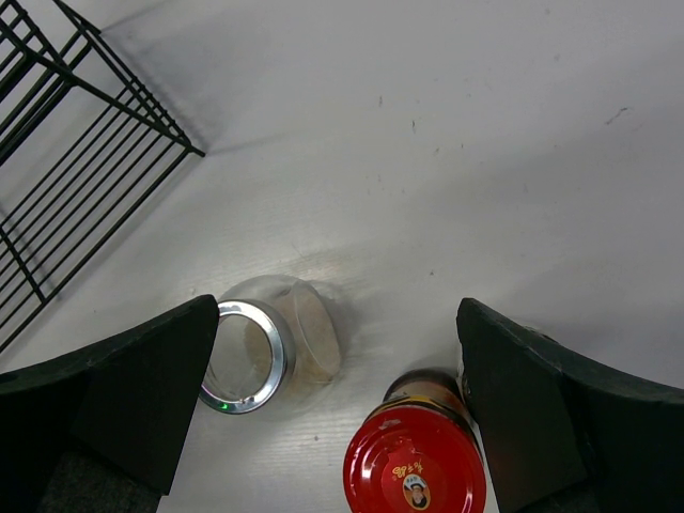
- What left-right shift would put the TCP in line with the red-lidded jar in cm?
- 3.3 cm to the right, roughly.
